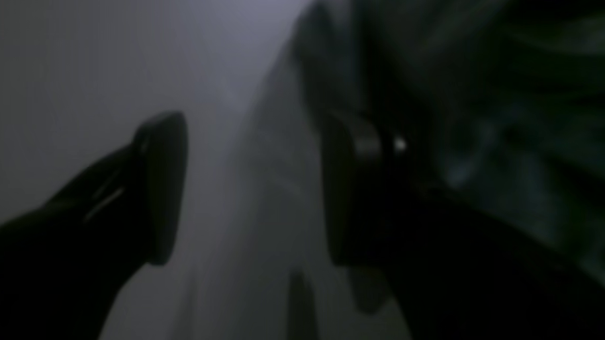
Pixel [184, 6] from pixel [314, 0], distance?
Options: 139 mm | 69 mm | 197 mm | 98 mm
69 mm
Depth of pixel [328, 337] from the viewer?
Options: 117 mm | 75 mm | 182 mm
182 mm
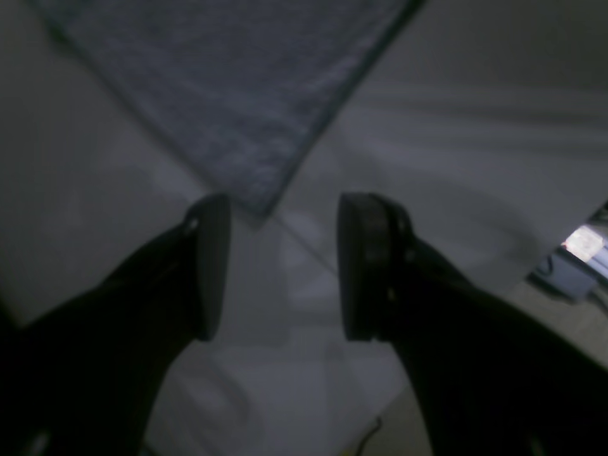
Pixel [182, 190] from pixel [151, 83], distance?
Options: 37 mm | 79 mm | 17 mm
79 mm
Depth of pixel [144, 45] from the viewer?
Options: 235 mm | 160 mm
235 mm
